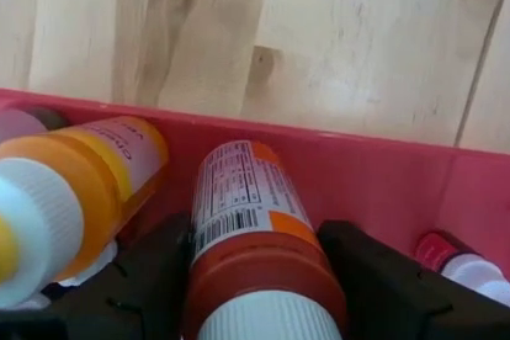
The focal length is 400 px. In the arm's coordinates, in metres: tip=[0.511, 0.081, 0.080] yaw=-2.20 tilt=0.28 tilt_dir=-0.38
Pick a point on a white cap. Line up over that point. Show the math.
White cap: at (269, 335)
Spot straight below the gripper: (258, 232)
Error right in the image: about 0.001 m
Error up in the image: about -0.005 m
Image right, in the arm's axes = (cos(yaw), sin(yaw)) = (cos(-2.20), sin(-2.20)) = (-0.589, -0.808)
Image up, in the arm's axes = (-sin(yaw), cos(yaw)) = (0.808, -0.589)
Move = error right * image right + error up * image up = 0.001 * (-0.589, -0.808) + (-0.005) * (0.808, -0.589) = (-0.005, 0.002) m
Target = tip + move = (0.511, 0.081) + (-0.005, 0.002) = (0.506, 0.083) m
Distance to move = sqrt((-0.005)^2 + 0.002^2) = 0.005 m
Lined up before the move (within 0.02 m)? 0.005 < 0.02, so yes
